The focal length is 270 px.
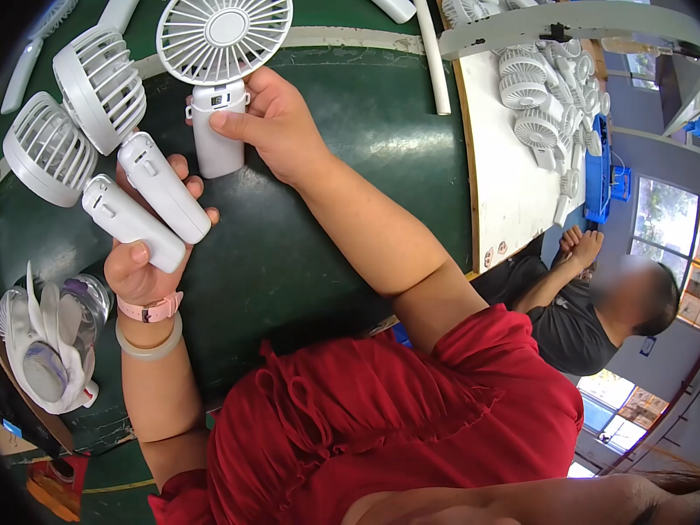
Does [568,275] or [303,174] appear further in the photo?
[568,275]

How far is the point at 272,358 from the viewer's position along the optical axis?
0.773 feet

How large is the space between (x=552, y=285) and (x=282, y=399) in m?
0.73

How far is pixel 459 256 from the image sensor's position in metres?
0.45

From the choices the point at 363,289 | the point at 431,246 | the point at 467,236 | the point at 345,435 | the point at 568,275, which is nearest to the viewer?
the point at 345,435

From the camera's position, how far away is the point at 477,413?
15.9 centimetres

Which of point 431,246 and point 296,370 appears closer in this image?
point 296,370

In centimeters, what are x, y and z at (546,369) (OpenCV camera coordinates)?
(16.4, 9.0, 16.9)

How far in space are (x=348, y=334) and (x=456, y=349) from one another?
0.633 ft

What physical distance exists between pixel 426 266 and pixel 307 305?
152 millimetres

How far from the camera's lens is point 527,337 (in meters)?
0.21

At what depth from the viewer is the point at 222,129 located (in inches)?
6.47

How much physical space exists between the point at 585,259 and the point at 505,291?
0.28 metres

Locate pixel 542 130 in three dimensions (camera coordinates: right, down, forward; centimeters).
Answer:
(33.1, -23.7, 34.1)

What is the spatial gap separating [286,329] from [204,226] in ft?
0.62

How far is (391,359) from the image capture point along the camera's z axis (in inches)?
8.89

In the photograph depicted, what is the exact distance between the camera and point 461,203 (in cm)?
41.0

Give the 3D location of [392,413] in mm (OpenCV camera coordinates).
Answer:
(31, 115, 180)

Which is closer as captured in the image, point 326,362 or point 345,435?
point 345,435

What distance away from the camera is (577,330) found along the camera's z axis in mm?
505

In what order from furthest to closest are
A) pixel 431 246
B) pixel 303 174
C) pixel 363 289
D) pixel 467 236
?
pixel 467 236
pixel 363 289
pixel 431 246
pixel 303 174

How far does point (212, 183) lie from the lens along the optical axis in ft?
0.78

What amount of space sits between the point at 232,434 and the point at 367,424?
113 millimetres
